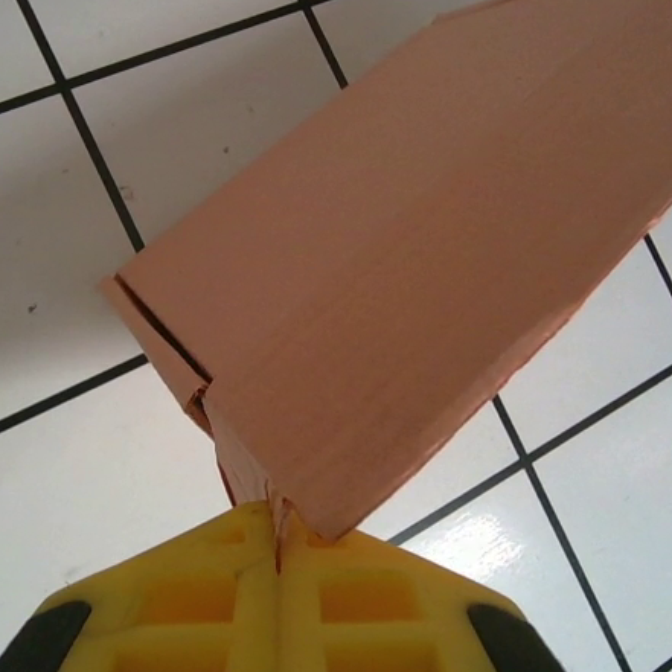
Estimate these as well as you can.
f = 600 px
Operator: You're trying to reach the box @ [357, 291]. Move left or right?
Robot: right
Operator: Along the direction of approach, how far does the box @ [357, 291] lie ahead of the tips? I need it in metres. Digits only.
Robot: 0.027
